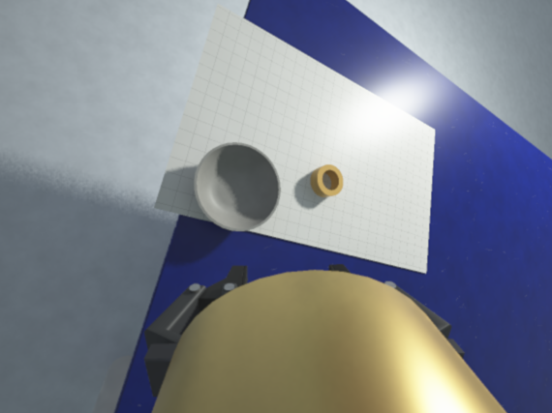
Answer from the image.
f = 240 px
Estimate the camera's range to the bowl at (237,187). A rough figure will do. Answer in a sentence.
The camera is 32 cm from the bowl at (237,187).
For the spot at (161,223) and the spot at (316,14), which is farther from the camera? Tell me briefly.
Probably the spot at (161,223).
Estimate the camera's range to the spot at (181,37). A rough figure will do. Answer in a sentence.
The camera is 94 cm from the spot at (181,37).
How big is the depth gap between the spot at (130,54) and the spot at (395,239)? A rough figure will do. Tell me briefly.
Close to 41 cm.
Could you tell me how far apart the spot at (111,8) and the bowl at (237,187) really are? A rough figure will do. Tell me briefly.
Around 103 cm.
Which is further into the scene, the spot at (484,154) or the spot at (111,8)? Answer in a sentence.
That's the spot at (111,8).
Now find how far the spot at (161,223) is from the spot at (484,154). A rough figure will do. Tell me briefly.
Around 98 cm.
What's the spatial distance between the spot at (181,37) and the spot at (130,54)? A rough figure will do. Tell me briefly.
Looks like 22 cm.
